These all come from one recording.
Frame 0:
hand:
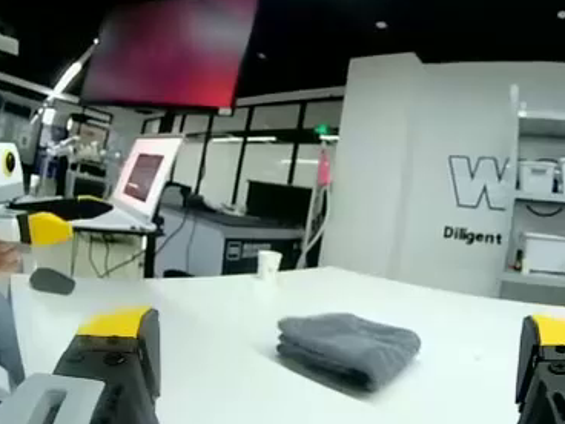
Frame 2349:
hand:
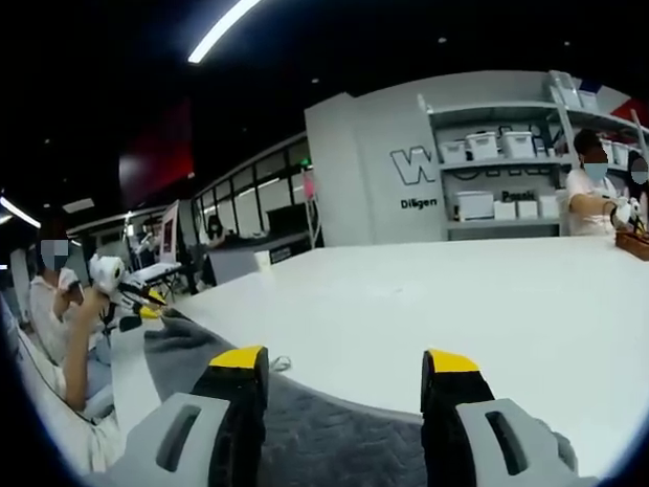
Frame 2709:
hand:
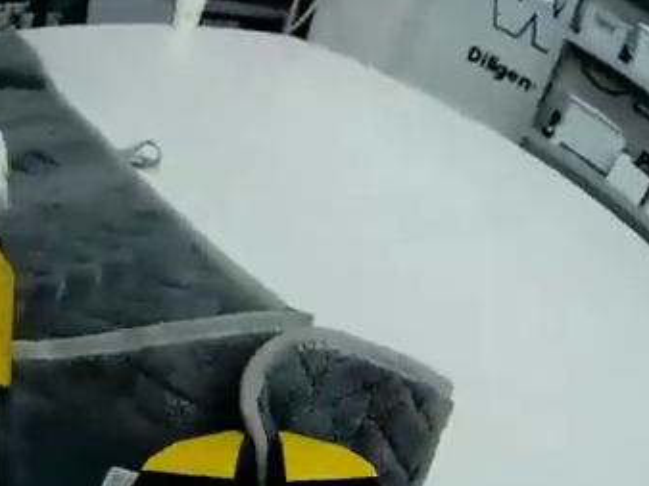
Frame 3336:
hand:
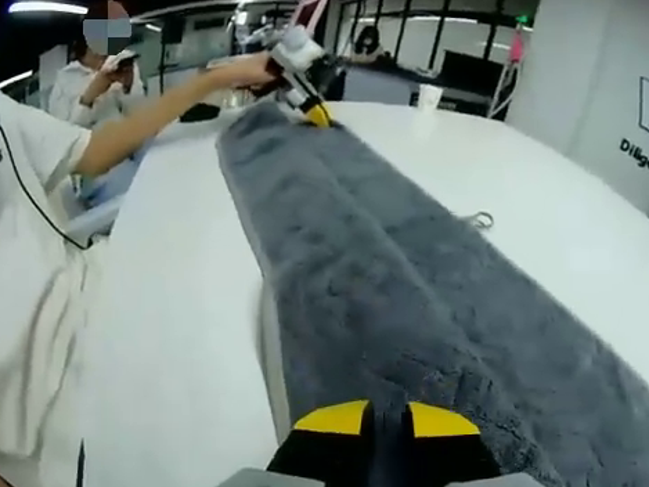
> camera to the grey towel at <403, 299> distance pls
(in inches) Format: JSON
{"estimate_in": 6.8}
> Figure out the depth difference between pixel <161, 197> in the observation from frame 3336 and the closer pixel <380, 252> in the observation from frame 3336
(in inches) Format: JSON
{"estimate_in": 3.9}
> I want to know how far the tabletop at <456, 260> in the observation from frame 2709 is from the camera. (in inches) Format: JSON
{"estimate_in": 12.4}
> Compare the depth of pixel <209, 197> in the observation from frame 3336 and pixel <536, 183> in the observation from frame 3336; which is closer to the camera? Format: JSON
{"estimate": "pixel <209, 197> in the observation from frame 3336"}
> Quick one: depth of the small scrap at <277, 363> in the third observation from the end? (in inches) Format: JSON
{"estimate_in": 11.7}
